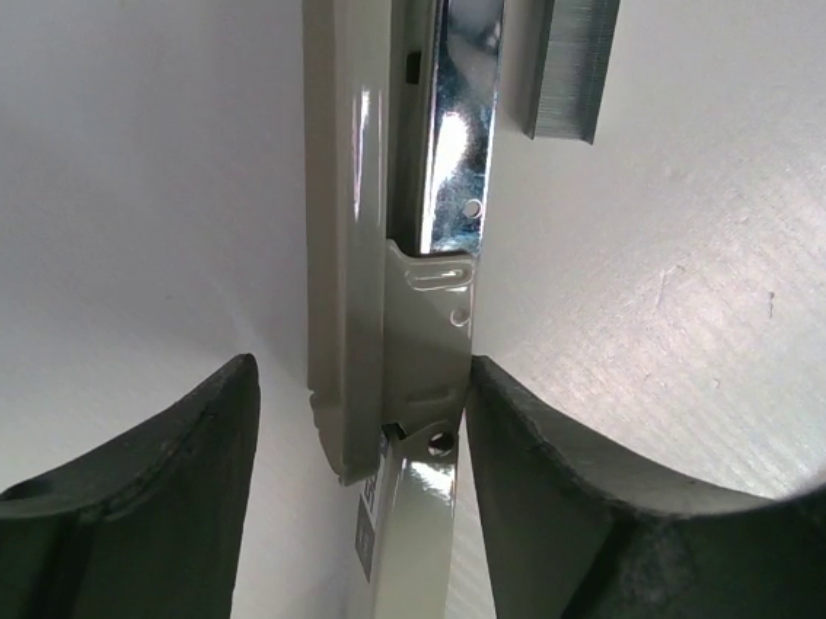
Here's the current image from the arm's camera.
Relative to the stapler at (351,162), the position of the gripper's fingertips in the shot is lower.
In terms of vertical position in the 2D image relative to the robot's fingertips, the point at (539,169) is further up.
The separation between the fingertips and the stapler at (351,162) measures 59 mm.
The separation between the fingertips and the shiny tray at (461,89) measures 70 mm.
